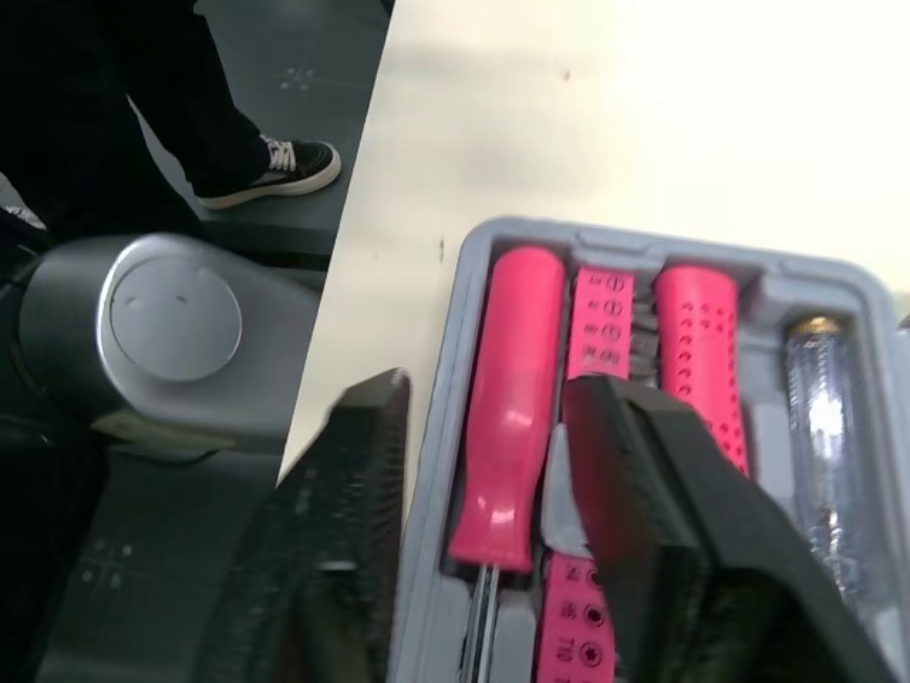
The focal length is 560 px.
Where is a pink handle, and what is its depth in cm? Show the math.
Pixel: (509, 413)
Endpoints: (489, 563), (534, 247)
Size in the image = √((534 − 489)² + (563 − 247)²) = 319 px
Physical size ≈ 8.3 cm
Depth = focal length × physical size / size in the image = 560 × 8.3 / 319 = 14.6 cm
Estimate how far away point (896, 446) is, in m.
0.131
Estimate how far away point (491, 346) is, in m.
0.145
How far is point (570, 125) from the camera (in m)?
0.199
